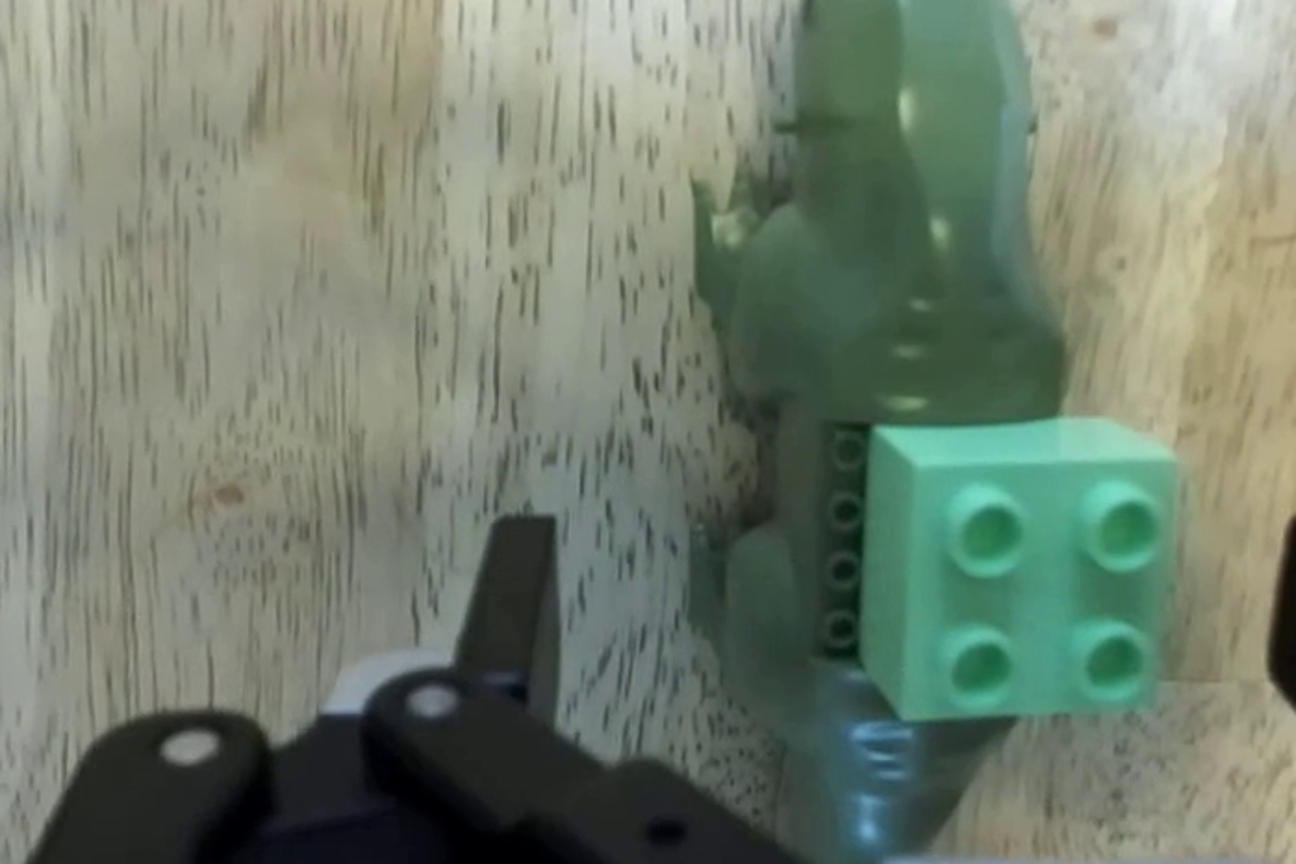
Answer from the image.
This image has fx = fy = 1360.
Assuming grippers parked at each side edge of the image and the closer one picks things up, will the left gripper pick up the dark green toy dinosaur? no
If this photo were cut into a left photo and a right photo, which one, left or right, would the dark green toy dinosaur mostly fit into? right
